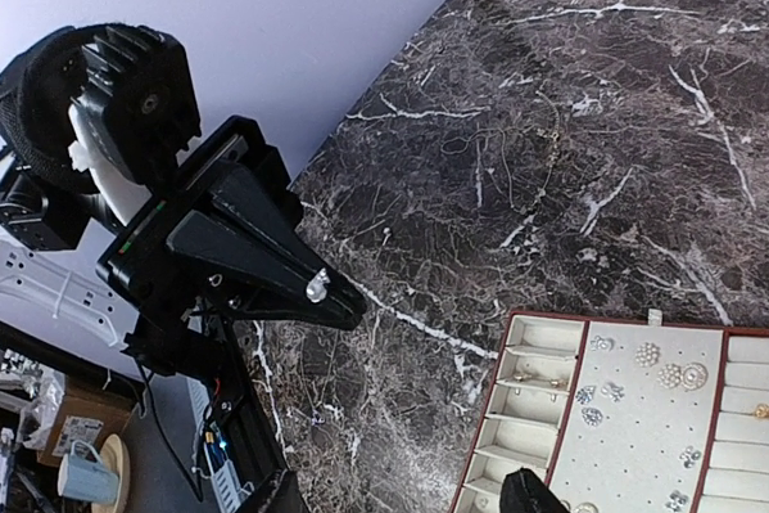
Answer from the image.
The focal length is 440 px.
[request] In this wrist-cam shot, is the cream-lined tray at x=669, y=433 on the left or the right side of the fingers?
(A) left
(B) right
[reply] (B) right
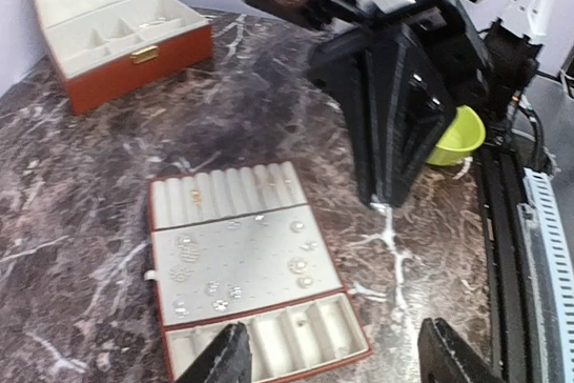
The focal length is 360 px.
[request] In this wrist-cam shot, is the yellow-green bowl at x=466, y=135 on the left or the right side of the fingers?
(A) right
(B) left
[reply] (A) right
